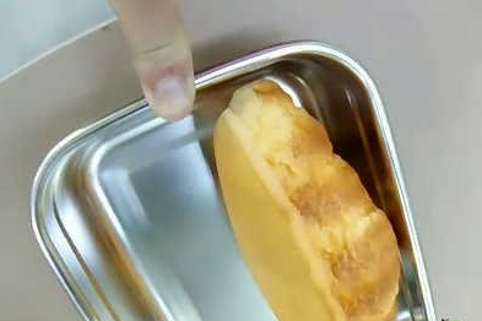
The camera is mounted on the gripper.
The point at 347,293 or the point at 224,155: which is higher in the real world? The point at 347,293.
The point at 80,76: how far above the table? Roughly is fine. Approx. 0 centimeters.
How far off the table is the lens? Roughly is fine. Approx. 19 centimeters.
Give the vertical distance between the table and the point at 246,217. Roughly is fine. Approx. 4 centimeters.
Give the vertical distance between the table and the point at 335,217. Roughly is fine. Approx. 6 centimeters.
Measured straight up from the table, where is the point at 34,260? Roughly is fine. Approx. 0 centimeters.
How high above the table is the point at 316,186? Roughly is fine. Approx. 6 centimeters.
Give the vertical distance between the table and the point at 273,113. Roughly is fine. Approx. 5 centimeters.
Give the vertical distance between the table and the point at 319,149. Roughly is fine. Approx. 5 centimeters.
